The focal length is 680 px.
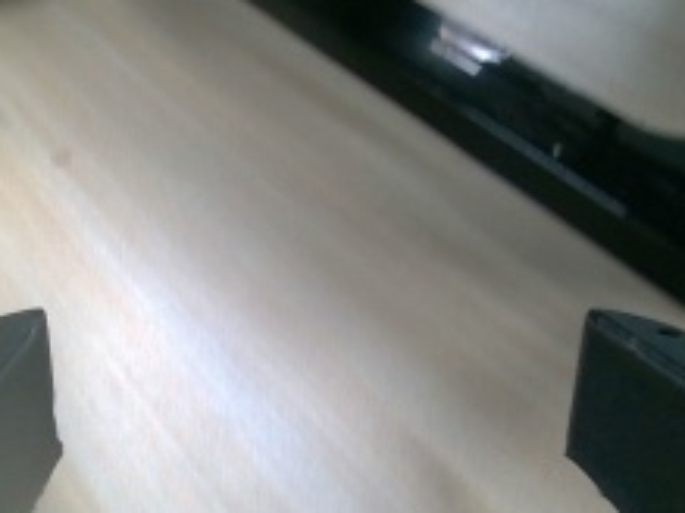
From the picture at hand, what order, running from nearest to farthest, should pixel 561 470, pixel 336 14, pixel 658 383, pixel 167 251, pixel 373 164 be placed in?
pixel 658 383
pixel 561 470
pixel 167 251
pixel 373 164
pixel 336 14

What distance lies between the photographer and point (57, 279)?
0.525ft

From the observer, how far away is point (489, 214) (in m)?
0.178

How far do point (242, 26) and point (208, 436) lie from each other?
0.144 metres

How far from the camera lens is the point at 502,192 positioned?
182mm

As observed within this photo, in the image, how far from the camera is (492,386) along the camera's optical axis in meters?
0.148

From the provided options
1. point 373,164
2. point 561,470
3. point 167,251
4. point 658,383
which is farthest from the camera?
point 373,164

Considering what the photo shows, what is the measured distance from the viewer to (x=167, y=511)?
0.127 metres

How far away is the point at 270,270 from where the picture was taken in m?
0.164

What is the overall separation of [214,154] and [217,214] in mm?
22

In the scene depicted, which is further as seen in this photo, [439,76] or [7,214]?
[439,76]

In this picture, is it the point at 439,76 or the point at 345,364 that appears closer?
the point at 345,364

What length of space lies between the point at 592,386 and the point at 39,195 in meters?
0.146

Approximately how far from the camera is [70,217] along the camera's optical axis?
173 mm

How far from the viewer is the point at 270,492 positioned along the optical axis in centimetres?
13.1

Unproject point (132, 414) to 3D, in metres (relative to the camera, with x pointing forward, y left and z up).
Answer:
(0.139, 0.045, -0.034)

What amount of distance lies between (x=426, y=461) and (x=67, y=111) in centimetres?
14.5

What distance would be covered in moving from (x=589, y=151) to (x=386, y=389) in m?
0.078

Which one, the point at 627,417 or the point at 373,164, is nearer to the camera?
the point at 627,417

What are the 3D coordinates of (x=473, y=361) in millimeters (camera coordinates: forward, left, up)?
(151, -28, -23)

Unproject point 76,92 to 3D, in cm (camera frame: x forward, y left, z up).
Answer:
(20.4, 8.2, 5.1)

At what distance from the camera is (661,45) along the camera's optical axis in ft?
0.724

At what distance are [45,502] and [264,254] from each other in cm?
7.5
